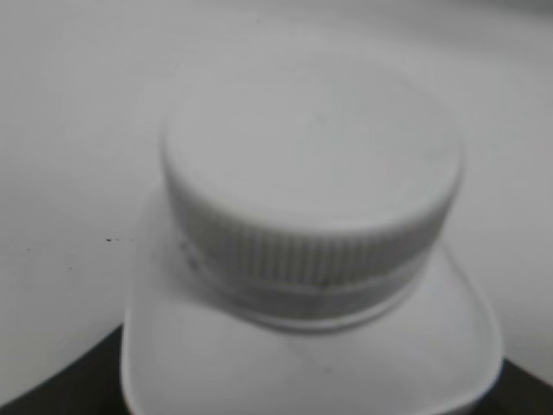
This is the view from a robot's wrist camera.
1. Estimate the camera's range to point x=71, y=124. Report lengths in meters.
approximately 0.21 meters
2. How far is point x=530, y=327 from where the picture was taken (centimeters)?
approximately 17 centimeters
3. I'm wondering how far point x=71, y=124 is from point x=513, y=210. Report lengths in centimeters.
approximately 22 centimeters
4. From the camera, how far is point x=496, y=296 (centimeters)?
approximately 18 centimeters
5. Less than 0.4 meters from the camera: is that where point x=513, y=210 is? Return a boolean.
true
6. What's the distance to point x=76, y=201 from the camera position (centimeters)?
approximately 18 centimeters
